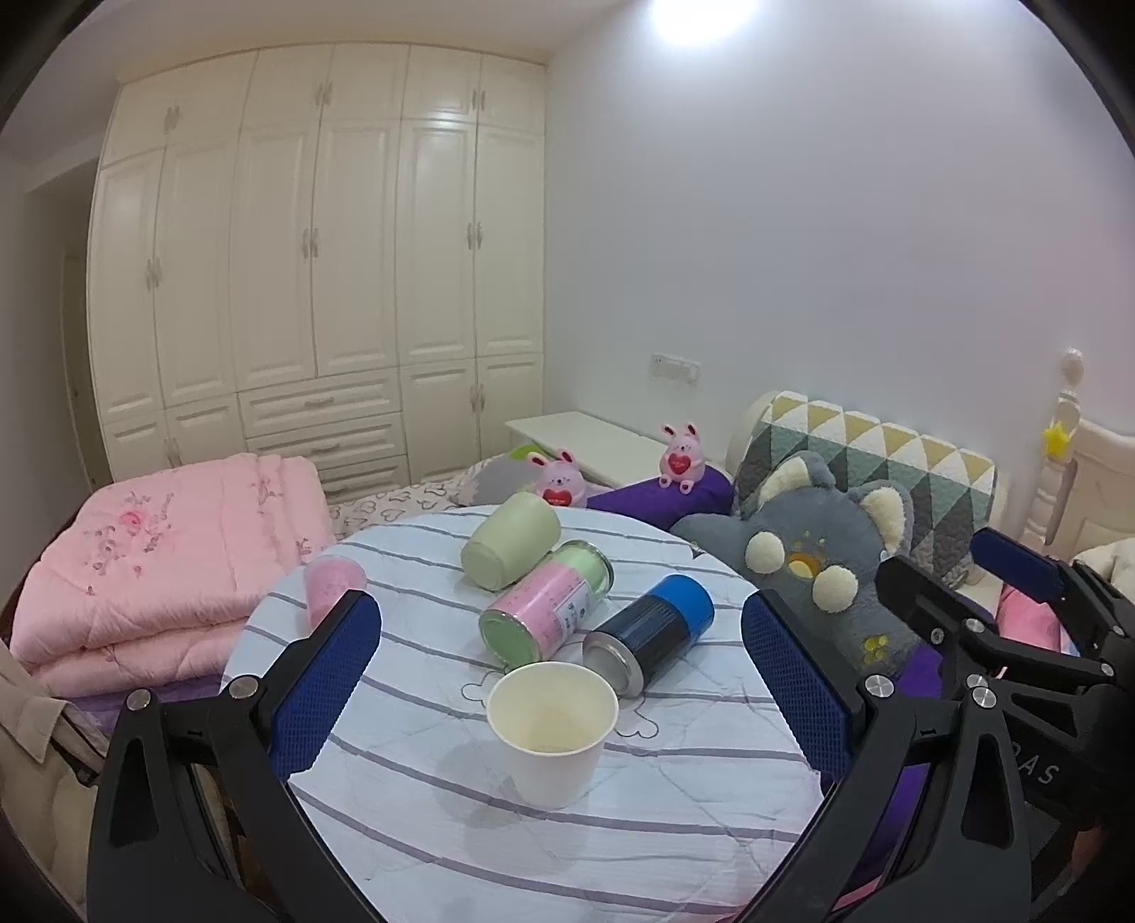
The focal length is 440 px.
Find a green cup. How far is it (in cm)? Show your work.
Pixel: (511, 542)
Edge pixels: (470, 581), (548, 504)
Size in pixels = sqrt((548 - 470)^2 + (581 - 504)^2) = 110 px
Physical size ≈ 12.3 cm
Depth = focal length * physical size / size in pixels = 440 * 12.3 / 110 = 49.2 cm
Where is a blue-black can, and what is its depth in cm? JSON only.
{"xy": [650, 632], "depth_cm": 31.6}
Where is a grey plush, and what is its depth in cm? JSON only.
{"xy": [823, 561], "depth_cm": 74.0}
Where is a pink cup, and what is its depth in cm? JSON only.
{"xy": [330, 579], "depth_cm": 36.8}
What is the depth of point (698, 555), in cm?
51.9
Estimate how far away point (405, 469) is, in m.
2.108
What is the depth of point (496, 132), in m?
1.757
